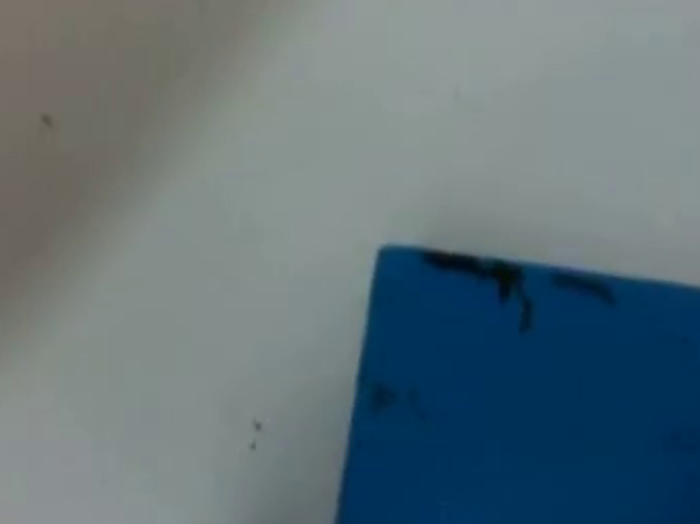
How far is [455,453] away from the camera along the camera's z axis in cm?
14.1

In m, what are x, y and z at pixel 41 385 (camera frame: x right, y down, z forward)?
(-0.048, 0.019, 0.192)

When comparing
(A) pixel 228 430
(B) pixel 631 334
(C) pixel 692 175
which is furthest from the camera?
(C) pixel 692 175

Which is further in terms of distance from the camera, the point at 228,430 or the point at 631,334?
the point at 228,430

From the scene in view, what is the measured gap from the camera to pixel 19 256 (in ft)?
0.66

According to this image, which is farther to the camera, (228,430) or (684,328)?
(228,430)

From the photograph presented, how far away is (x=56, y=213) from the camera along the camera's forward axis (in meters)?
0.20

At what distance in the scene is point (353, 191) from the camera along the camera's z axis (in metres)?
0.21

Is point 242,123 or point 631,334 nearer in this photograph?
point 631,334

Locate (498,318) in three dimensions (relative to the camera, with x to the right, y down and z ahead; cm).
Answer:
(1.8, 0.7, 14.8)

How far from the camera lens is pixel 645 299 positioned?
5.94 inches

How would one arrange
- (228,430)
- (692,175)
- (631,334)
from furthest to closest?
1. (692,175)
2. (228,430)
3. (631,334)

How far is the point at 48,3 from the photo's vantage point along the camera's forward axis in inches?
8.72

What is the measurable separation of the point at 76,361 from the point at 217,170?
40mm

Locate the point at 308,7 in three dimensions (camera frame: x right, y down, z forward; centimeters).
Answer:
(-0.7, -4.4, 22.4)

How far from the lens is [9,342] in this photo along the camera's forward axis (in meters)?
0.20

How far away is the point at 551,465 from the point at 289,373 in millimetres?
63

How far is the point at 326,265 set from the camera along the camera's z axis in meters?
0.20

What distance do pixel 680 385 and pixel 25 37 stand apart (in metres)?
0.13

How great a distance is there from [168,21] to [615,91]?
78 mm

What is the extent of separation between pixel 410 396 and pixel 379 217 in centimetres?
6.8

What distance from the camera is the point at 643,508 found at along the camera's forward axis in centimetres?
13.9

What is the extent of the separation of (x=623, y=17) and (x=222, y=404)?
9.9cm
